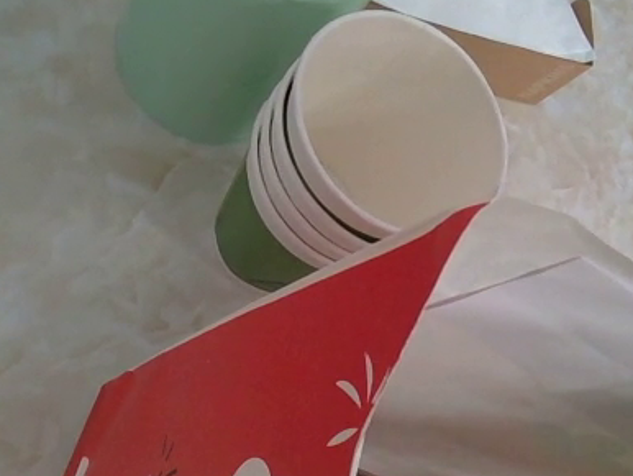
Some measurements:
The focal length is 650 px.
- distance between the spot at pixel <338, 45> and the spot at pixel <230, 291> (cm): 16.0
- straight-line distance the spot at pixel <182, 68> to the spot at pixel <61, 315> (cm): 13.4
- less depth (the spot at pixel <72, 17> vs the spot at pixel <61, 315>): spot at pixel <61, 315>
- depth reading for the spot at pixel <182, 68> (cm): 31.7
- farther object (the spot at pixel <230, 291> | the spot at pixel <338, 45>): spot at pixel <230, 291>
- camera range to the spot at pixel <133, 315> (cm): 33.1
